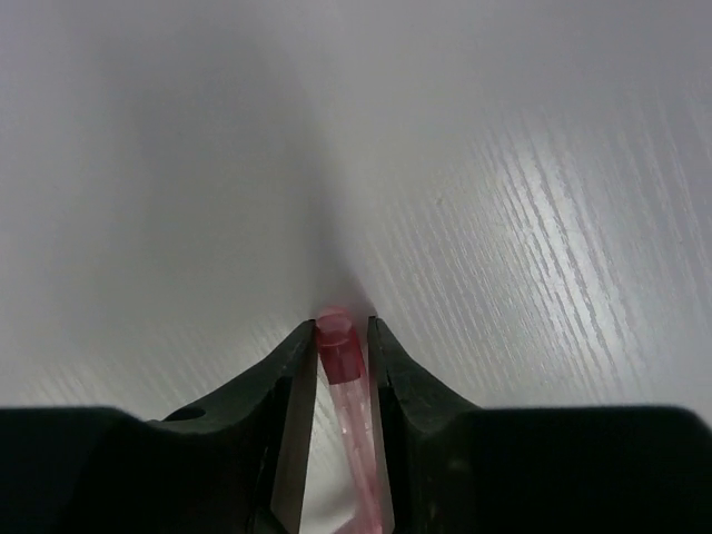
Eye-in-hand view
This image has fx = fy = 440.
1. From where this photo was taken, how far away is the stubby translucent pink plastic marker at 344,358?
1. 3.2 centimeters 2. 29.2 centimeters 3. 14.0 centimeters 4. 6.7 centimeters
3
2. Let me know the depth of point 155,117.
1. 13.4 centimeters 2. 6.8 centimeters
1
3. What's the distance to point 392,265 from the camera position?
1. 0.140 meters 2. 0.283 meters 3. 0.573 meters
1
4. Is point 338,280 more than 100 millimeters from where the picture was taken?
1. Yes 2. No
1
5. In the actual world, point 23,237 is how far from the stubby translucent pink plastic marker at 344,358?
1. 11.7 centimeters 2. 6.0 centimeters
1
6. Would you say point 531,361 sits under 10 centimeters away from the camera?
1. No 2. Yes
1
